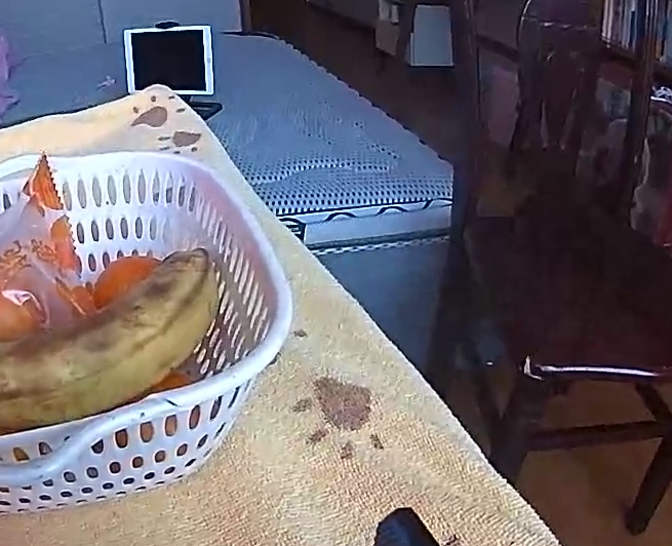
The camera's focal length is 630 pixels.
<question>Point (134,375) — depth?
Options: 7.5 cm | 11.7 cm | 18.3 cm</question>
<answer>18.3 cm</answer>
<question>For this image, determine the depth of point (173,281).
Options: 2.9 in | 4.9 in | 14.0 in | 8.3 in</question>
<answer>8.3 in</answer>
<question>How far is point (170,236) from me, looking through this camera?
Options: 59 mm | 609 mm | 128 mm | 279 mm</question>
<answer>279 mm</answer>
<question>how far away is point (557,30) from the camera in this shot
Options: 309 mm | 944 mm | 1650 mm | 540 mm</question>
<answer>944 mm</answer>
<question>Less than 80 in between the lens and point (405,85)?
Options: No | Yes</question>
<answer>No</answer>
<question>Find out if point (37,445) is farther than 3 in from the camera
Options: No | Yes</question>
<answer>Yes</answer>
